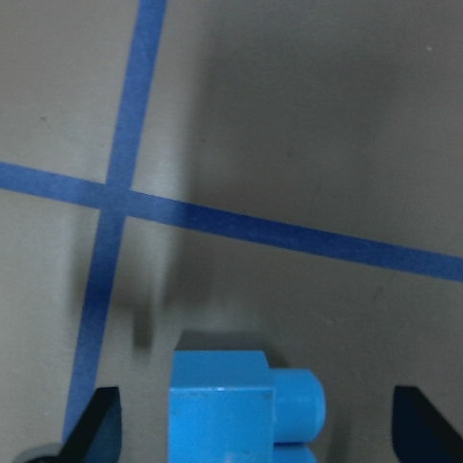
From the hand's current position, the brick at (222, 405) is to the left.
